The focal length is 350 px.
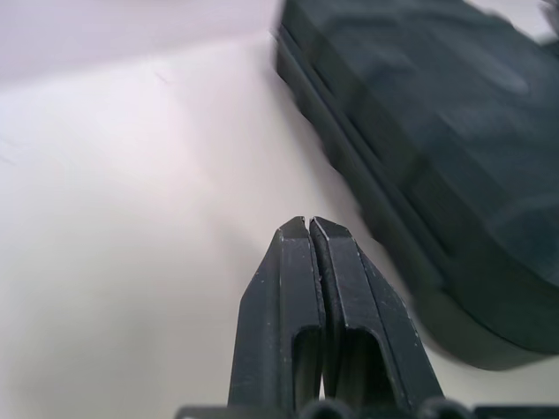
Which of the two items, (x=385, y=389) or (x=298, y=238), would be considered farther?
(x=298, y=238)

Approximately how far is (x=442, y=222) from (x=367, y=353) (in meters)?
0.064

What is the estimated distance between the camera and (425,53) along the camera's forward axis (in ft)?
0.467

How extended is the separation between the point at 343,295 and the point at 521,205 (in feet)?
0.215

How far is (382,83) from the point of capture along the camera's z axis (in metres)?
0.128

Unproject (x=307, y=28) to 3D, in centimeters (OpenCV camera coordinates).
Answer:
(1.3, -8.5, 16.1)

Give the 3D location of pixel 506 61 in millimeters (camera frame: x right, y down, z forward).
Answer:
(99, -65, 150)

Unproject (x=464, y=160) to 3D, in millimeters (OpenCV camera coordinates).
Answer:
(56, -15, 105)

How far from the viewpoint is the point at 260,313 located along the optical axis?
0.059m

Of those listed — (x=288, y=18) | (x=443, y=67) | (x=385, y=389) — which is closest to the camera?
(x=385, y=389)

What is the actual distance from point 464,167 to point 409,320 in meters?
0.063

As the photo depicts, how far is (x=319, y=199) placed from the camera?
165mm

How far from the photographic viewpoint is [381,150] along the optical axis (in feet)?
0.415

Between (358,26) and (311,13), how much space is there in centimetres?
2.5

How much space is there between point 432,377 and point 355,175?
0.312 feet

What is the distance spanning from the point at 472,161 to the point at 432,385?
7.5 centimetres

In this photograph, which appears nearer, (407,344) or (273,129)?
(407,344)

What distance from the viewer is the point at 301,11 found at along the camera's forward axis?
0.166m

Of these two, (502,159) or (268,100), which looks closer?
(502,159)

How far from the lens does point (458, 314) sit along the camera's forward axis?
10.5 cm

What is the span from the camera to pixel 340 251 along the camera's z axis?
70 mm

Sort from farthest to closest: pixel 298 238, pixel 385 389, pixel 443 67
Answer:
pixel 443 67, pixel 298 238, pixel 385 389

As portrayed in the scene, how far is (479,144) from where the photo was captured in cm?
11.0
